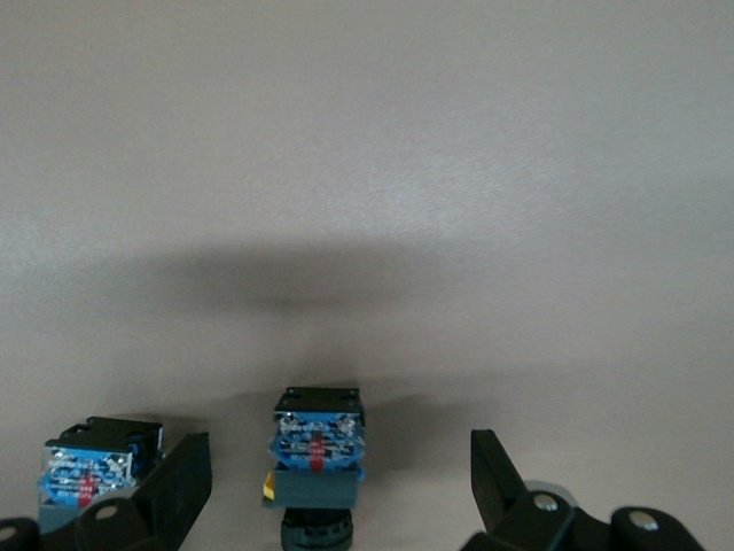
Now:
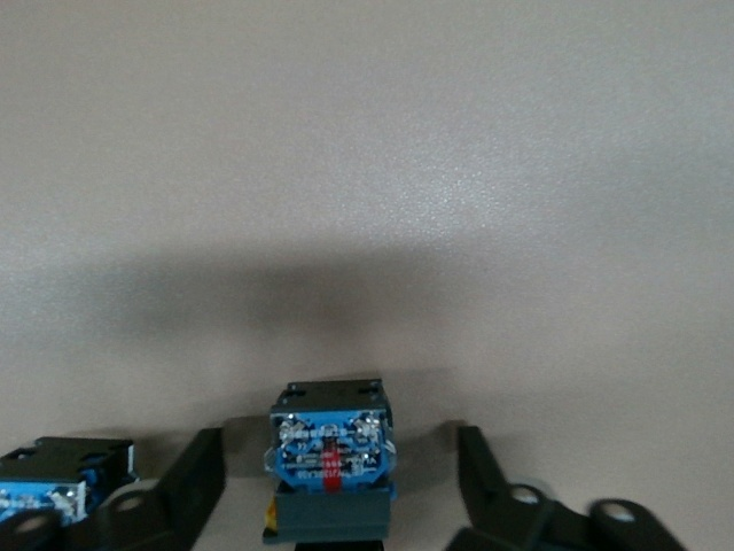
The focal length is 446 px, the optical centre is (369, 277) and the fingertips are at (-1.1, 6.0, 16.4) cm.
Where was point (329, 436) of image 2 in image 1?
[316, 430]
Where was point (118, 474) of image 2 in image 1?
[153, 449]
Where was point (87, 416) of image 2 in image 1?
[128, 401]
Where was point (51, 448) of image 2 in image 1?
[101, 425]
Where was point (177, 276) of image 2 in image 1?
[195, 273]
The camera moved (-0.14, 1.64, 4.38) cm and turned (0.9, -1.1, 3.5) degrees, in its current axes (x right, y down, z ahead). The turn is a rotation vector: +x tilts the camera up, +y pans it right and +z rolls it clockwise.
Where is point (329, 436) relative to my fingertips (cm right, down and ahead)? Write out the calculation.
Same point in image 1: (316, 430)
Lens distortion: small
Corrected for the turn = (316, 430) rotated by (-0.9, 1.1, -3.5) degrees = (334, 440)
Parallax in x = 334 − 329 = 5 px, too small to triangulate
Depth by eye ≈ 12.9 cm
Right of the camera = (x − centre x) × depth ÷ focal length = (329 − 369) × 12.9 ÷ 446 = -1.2 cm
Down from the camera = (y − centre y) × depth ÷ focal length = (436 − 277) × 12.9 ÷ 446 = 4.6 cm
Offset = (right, down, depth) − fingertips = (-1.2, 4.6, 12.9) − (-1.1, 6.0, 16.4) = (-0.1, -1.4, -3.5) cm
Is that point where the fingertips would close? maybe
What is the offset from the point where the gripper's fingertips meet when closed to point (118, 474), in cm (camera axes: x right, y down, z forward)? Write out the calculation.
Same point in image 1: (153, 449)
Lens distortion: small
Corrected for the turn = (153, 449) rotated by (-0.9, 1.1, -3.5) degrees = (173, 468)
Parallax in x = 173 − 118 = 55 px
Pixels from centre = 173 − 369 = -196 px
Depth = (focal length × move right − pixels from centre × move ahead) ÷ parallax = (446 × (-0.14) − (-196) × 4.38) ÷ 55 = (-62.44 − (-858.48)) ÷ 55 = 796.04 ÷ 55 = 14.5 cm
Right of the camera ≈ -8.3 cm
Down from the camera ≈ 6.5 cm
Offset = (right, down, depth) − fingertips = (-8.3, 6.5, 14.5) − (-1.1, 6.0, 16.4) = (-7.2, 0.5, -1.9) cm
Is that point where the fingertips would close? no
